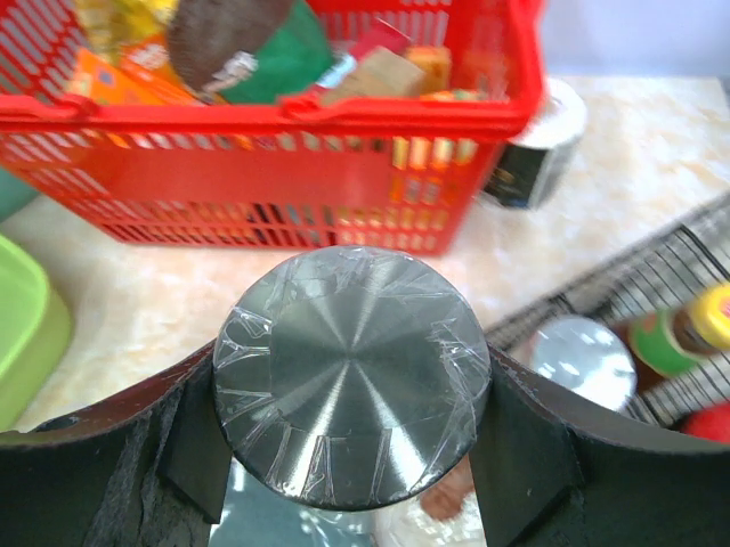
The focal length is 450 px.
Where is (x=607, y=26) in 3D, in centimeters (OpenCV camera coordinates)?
(30.6, -31.6, 55.7)

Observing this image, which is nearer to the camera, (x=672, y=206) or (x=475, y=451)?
(x=475, y=451)

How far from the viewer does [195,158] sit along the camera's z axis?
33.9 cm

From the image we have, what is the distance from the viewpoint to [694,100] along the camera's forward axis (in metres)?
0.573

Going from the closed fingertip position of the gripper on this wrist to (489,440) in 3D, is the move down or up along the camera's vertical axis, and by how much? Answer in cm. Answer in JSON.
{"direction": "down", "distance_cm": 2.1}

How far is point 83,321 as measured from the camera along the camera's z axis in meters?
0.480

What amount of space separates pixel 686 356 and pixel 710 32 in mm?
532

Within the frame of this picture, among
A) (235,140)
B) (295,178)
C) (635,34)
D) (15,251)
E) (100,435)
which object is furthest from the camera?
(635,34)

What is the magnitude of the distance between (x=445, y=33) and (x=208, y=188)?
34.6 cm

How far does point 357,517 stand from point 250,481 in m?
0.099

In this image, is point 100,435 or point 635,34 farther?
point 635,34

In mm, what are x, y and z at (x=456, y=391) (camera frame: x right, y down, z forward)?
(21, 26, 103)

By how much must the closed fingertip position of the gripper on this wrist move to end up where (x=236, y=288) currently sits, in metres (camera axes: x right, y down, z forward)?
(-0.136, -0.007, 0.339)

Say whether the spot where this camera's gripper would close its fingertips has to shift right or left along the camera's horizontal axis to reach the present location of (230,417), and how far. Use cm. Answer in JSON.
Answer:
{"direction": "left", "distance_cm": 2.7}

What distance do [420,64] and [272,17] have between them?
0.594 feet

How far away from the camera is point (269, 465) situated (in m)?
0.097

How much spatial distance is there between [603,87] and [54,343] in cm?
71.8

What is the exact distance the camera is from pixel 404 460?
0.313 feet

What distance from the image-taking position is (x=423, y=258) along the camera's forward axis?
492mm

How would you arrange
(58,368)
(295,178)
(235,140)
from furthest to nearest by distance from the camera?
(58,368) > (295,178) > (235,140)

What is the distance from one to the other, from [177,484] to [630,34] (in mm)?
700

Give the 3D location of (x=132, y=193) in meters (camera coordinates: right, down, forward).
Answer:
(-0.208, -0.075, 0.398)

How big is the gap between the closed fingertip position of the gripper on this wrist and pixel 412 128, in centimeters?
17.0

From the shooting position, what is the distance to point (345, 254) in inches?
4.84

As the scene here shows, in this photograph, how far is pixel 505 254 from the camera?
1.602 ft

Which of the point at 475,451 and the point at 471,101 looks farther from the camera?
the point at 471,101

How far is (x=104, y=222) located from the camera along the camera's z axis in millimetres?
459
